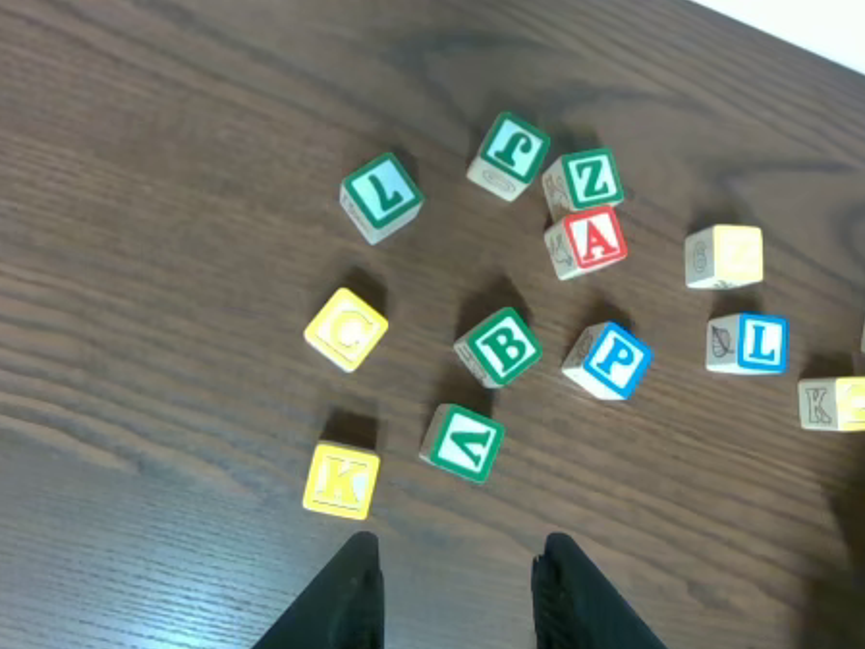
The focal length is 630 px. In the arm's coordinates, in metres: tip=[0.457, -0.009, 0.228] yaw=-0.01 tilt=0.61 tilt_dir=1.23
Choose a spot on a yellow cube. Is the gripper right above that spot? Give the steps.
Yellow cube: pixel (344, 329)
Spot straight below the gripper: (354, 465)
Offset right in the picture ≈ -0.007 m
Offset up in the picture ≈ 0.063 m
Picture right, in the arm's axes = (cos(yaw), sin(yaw)) = (cos(-0.01), sin(-0.01)) = (1.000, -0.010)
Picture up, in the arm's axes = (-sin(yaw), cos(yaw)) = (0.010, 1.000)
Move = offset right × picture right + offset up × picture up = -0.007 × (1.000, -0.010) + 0.063 × (0.010, 1.000) = (-0.006, 0.063) m
Goal = tip + move = (0.457, -0.009) + (-0.006, 0.063) = (0.451, 0.054) m
Distance to move = √((-0.006)² + 0.063²) = 0.063 m
Lined up (within 0.02 m)? 0.063 ≥ 0.02, so no
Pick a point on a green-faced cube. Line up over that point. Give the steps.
Green-faced cube: pixel (379, 194)
Spot straight below the gripper: (354, 465)
Offset right in the picture ≈ 0.008 m
Offset up in the picture ≈ 0.130 m
Picture right, in the arm's axes = (cos(yaw), sin(yaw)) = (cos(-0.01), sin(-0.01)) = (1.000, -0.010)
Picture up, in the arm's axes = (-sin(yaw), cos(yaw)) = (0.010, 1.000)
Move = offset right × picture right + offset up × picture up = 0.008 × (1.000, -0.010) + 0.130 × (0.010, 1.000) = (0.009, 0.130) m
Goal = tip + move = (0.457, -0.009) + (0.009, 0.130) = (0.466, 0.121) m
Distance to move = √(0.009² + 0.130²) = 0.130 m
Already lined up (within 0.02 m)? 0.130 ≥ 0.02, so no
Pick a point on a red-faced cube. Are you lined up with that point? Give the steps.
Red-faced cube: pixel (585, 240)
Spot straight below the gripper: (354, 465)
Offset right in the picture ≈ 0.115 m
Offset up in the picture ≈ 0.114 m
Picture right, in the arm's axes = (cos(yaw), sin(yaw)) = (cos(-0.01), sin(-0.01)) = (1.000, -0.010)
Picture up, in the arm's axes = (-sin(yaw), cos(yaw)) = (0.010, 1.000)
Move = offset right × picture right + offset up × picture up = 0.115 × (1.000, -0.010) + 0.114 × (0.010, 1.000) = (0.116, 0.113) m
Goal = tip + move = (0.457, -0.009) + (0.116, 0.113) = (0.573, 0.104) m
Distance to move = √(0.116² + 0.113²) = 0.162 m
Lined up (within 0.02 m)? 0.162 ≥ 0.02, so no
